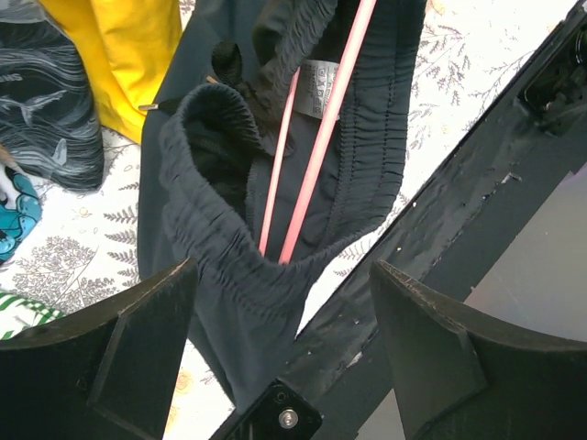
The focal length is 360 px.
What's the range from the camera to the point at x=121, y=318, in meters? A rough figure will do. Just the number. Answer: 0.08
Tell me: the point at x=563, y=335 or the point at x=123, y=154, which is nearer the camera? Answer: point at x=123, y=154
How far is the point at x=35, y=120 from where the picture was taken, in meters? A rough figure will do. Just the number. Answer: 0.28
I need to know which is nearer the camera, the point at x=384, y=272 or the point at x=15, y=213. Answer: point at x=384, y=272
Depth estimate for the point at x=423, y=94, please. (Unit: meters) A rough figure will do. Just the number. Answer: 0.38
